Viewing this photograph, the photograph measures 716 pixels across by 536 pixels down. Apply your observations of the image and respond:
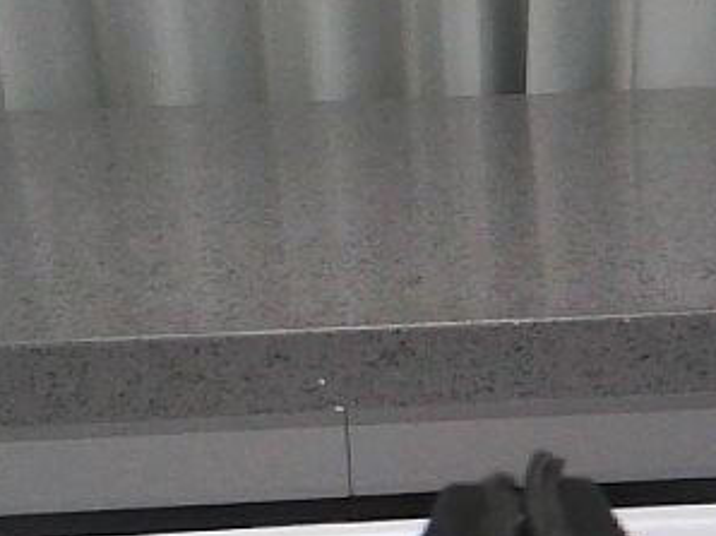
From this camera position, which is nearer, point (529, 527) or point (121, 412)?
point (529, 527)

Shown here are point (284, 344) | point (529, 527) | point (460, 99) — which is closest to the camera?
point (529, 527)

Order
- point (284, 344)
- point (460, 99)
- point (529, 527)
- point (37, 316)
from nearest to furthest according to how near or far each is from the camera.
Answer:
1. point (529, 527)
2. point (284, 344)
3. point (37, 316)
4. point (460, 99)

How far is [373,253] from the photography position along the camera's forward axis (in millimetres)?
631

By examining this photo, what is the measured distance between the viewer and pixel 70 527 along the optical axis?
0.57 metres

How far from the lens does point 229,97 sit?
1177 mm

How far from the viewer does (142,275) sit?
62.3cm

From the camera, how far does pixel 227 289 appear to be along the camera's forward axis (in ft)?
1.94

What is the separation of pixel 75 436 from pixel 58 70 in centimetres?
70.4

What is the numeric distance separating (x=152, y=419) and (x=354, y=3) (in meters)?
0.67

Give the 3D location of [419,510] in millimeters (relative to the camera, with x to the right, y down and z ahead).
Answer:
(29, 114, 553)

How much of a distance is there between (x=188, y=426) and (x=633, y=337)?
20.3 cm

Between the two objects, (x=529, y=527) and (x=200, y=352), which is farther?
(x=200, y=352)

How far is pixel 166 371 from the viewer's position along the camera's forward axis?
0.53 meters

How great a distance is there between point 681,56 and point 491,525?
3.440 ft

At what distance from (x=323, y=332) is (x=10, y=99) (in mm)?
746

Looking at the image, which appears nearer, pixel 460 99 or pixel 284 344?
pixel 284 344

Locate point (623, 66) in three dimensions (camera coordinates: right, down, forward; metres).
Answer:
(0.256, -0.196, 1.122)

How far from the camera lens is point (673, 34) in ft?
3.57

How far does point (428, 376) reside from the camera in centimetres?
52.2

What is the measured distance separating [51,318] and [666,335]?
280 mm

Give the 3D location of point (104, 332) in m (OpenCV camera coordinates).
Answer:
(-0.110, 0.029, 0.540)

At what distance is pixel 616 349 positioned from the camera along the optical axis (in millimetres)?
509
